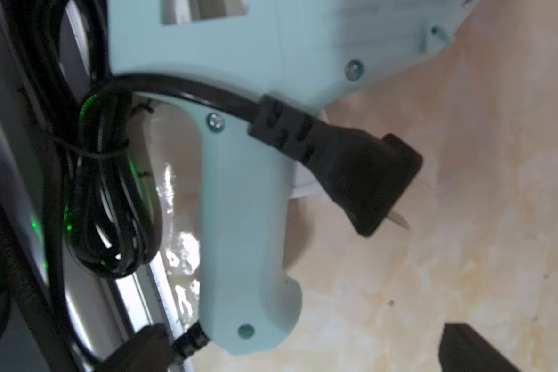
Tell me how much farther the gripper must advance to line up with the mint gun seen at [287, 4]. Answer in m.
The mint gun seen at [287, 4] is 0.023 m ahead.

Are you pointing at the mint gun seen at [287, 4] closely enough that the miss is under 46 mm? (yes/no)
no

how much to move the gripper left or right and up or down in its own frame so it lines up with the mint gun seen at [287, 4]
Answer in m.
The alignment correction needed for the mint gun seen at [287, 4] in the gripper frame is 0.004 m to the left and 0.085 m up.

